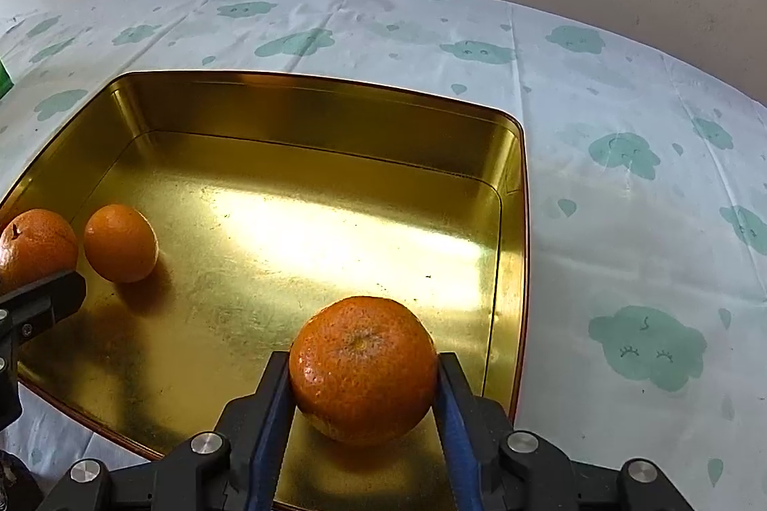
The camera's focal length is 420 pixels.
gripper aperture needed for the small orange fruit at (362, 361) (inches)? I'd estimate 1.5 inches.
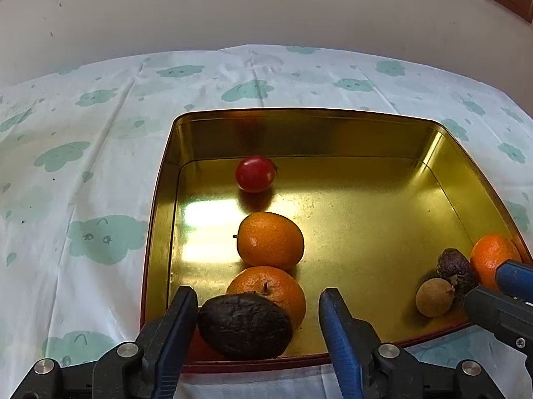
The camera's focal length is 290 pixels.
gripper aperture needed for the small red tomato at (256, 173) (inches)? I'd estimate 1.1 inches.
